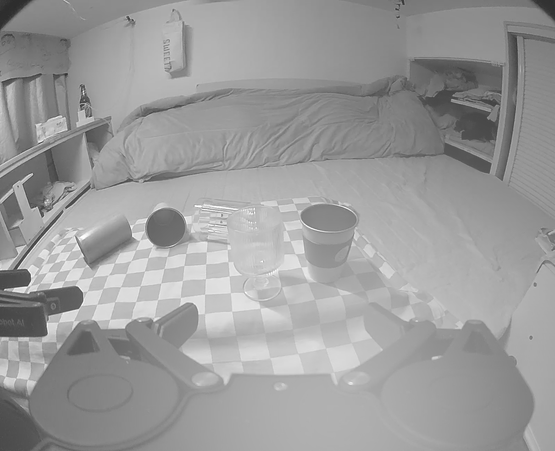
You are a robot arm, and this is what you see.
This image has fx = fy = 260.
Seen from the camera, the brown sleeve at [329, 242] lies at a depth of 0.343 meters.
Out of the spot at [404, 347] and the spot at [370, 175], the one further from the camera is the spot at [370, 175].
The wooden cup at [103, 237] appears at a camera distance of 0.443 meters.
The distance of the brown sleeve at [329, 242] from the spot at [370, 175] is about 0.770 meters.
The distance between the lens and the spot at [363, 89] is 1.350 meters.
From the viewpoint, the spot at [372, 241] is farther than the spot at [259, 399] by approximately 0.560 meters.
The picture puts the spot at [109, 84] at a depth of 1.066 meters.
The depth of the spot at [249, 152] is 1.105 meters.
